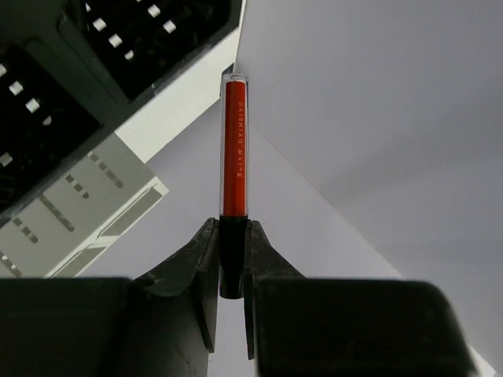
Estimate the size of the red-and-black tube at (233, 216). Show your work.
Physical size ≈ 10.1 cm
Edges: (232, 298), (235, 74)
Size in pixels = √((235 − 232)² + (298 − 74)²) = 224 px
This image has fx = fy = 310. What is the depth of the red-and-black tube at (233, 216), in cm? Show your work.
Depth = focal length × physical size / size in pixels = 310 × 10.1 / 224 = 14.0 cm
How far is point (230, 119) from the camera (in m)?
0.140
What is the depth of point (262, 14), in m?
0.445
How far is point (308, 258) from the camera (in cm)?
74.7
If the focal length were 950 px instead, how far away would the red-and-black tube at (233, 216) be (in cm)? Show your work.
Depth = focal length × physical size / size in pixels = 950 × 10.1 / 224 = 42.8 cm
